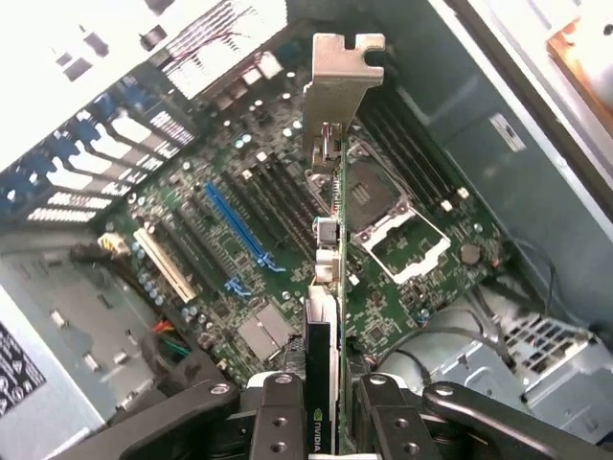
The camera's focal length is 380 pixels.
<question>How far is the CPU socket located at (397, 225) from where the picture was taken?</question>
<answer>Roughly 36.6 centimeters</answer>
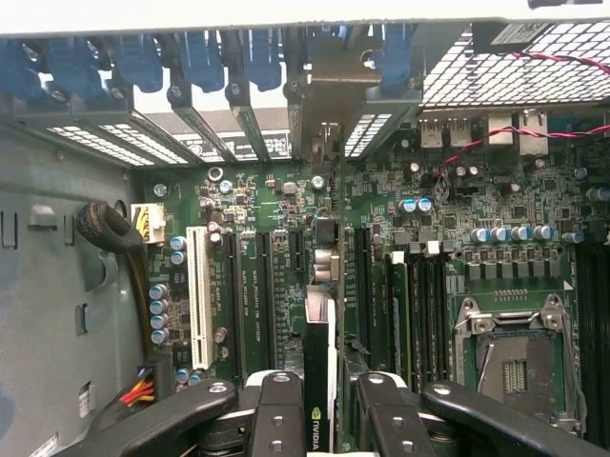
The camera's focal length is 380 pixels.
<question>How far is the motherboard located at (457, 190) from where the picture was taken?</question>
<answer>Roughly 22.8 centimeters</answer>
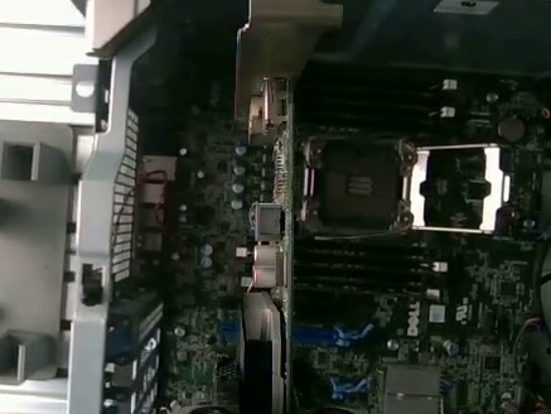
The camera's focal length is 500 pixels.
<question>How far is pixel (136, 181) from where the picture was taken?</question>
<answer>Roughly 34.5 centimeters</answer>
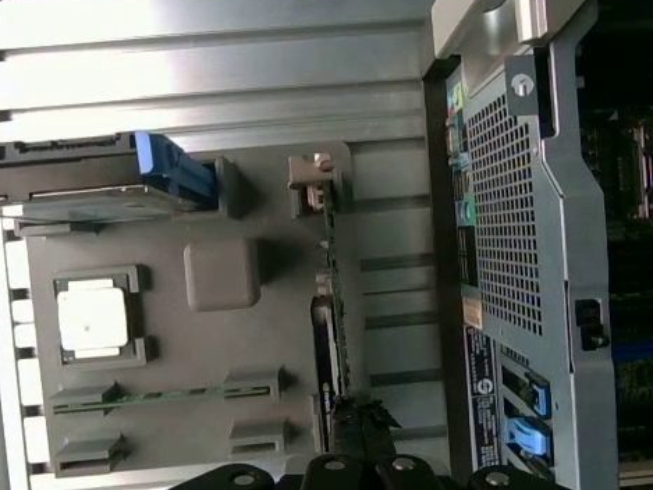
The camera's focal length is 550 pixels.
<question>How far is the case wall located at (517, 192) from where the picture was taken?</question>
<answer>Roughly 25.3 centimeters</answer>
